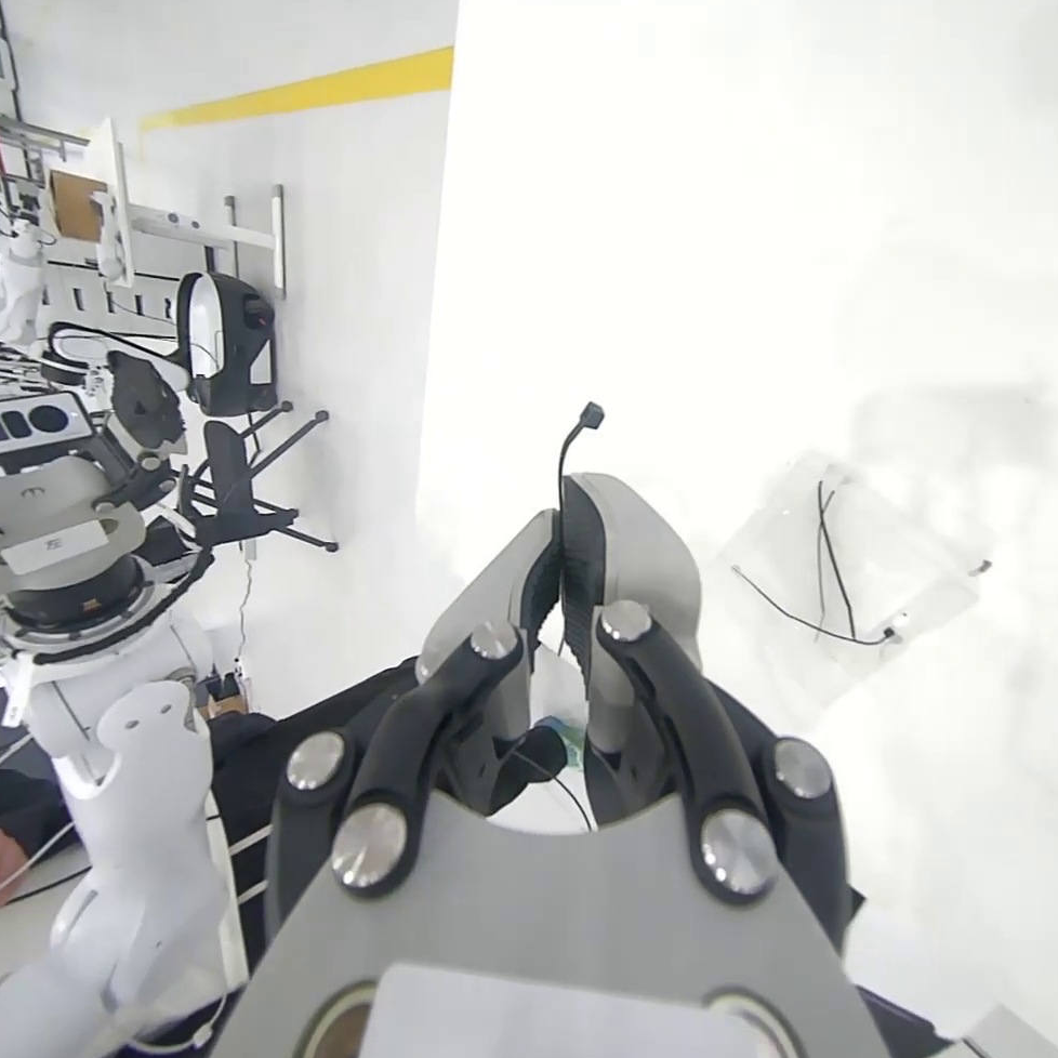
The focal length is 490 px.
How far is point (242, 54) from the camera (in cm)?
224.2
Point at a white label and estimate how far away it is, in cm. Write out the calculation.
Pixel: (447, 1043)
Opposite edges: (365, 1038), (759, 1038)
Apparent span = 759 - 365 = 394 px
Physical span ~ 3.5 cm
Depth = focal length * physical span / apparent span = 490 * 3.5 / 394 = 4.4 cm
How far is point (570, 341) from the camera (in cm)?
37.7
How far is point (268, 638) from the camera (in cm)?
340.4
